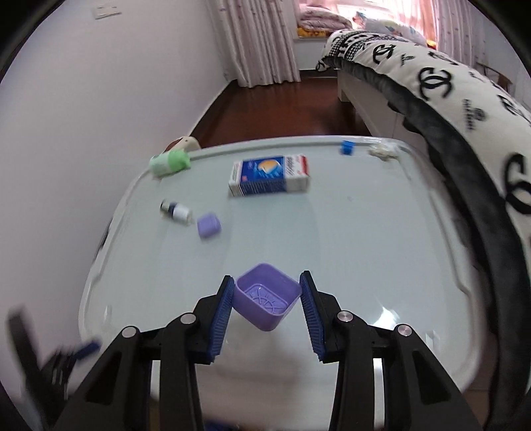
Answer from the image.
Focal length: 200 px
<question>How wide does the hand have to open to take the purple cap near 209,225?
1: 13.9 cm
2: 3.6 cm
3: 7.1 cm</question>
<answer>2</answer>
